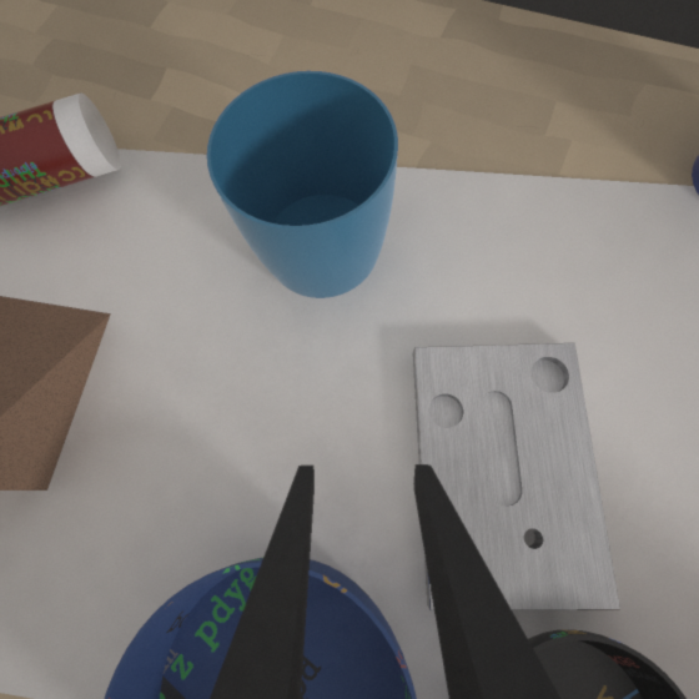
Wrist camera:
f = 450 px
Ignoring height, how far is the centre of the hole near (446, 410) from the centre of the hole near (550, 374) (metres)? about 0.058 m
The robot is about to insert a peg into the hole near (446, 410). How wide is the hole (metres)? about 0.018 m
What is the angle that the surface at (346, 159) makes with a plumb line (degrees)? about 6°
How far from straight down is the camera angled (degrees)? about 18°
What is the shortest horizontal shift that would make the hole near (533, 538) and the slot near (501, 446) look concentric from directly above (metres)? about 0.044 m
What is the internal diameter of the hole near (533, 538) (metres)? about 0.009 m
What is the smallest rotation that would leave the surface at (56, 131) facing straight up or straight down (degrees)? about 31°
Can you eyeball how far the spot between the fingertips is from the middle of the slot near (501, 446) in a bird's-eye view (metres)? about 0.069 m
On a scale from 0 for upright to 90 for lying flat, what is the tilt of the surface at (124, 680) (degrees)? about 2°
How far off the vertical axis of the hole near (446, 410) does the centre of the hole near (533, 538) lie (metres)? about 0.071 m
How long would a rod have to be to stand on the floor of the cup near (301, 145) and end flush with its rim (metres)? about 0.081 m
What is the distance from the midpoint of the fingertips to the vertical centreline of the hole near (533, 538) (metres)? about 0.082 m
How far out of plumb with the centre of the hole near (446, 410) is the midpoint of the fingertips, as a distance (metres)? about 0.053 m
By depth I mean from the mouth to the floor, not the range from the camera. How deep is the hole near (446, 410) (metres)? about 0.006 m
